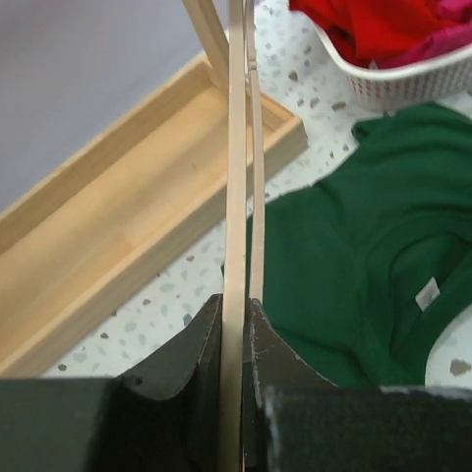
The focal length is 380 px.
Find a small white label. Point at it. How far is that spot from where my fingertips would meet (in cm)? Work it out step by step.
Where the fingertips would meet: at (235, 302), depth ≈ 14.8 cm
Small white label: at (429, 294), depth ≈ 35.3 cm
Forward = object depth - fingertip depth = 35.3 - 14.8 = 20.5 cm
Right of the fingertips ≈ 16.8 cm
Down from the fingertips ≈ 2.7 cm
Distance = √(forward² + right² + down²) = √(20.5² + 16.8² + 2.7²) = 26.6 cm
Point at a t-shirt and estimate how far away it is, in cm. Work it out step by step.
Location: (381, 251)
Edge pixels: (329, 175), (468, 304)
Size in the image = √((468 - 329)² + (304 - 175)²) = 190 px
True size ≈ 19.7 cm
Distance from the camera = focal length · true size / size in the image = 380 · 19.7 / 190 = 39.4 cm
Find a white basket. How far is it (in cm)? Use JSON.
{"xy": [389, 88], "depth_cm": 46.8}
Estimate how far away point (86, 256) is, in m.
0.546
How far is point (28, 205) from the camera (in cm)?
57.1
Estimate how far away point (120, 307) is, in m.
0.498
